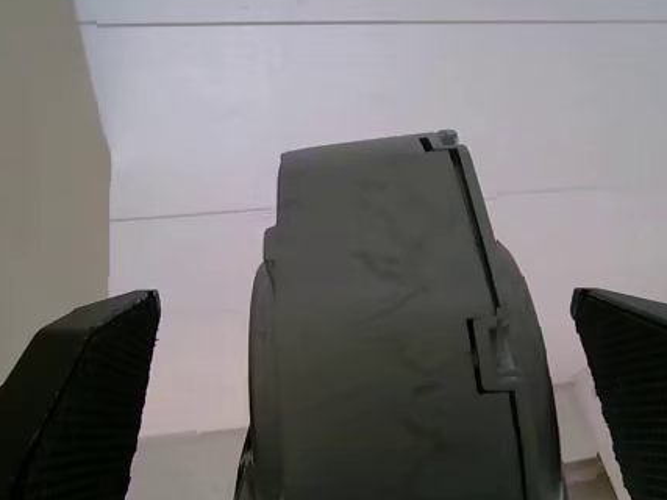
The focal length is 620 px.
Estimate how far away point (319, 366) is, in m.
0.088
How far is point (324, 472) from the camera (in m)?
0.081
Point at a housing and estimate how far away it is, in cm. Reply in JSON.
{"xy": [375, 394], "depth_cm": 8.5}
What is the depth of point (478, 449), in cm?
8.2
